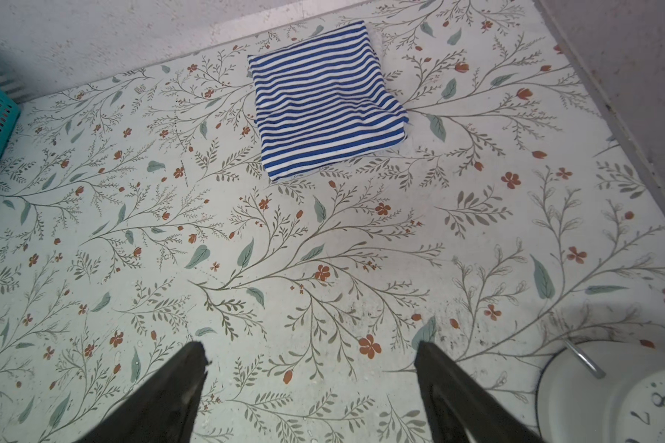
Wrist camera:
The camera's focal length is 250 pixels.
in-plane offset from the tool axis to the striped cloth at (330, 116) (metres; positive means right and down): (0.025, -0.054)
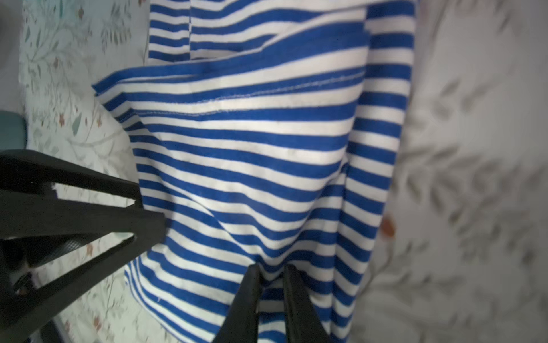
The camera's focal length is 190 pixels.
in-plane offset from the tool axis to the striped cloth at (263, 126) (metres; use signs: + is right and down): (-0.003, -0.064)
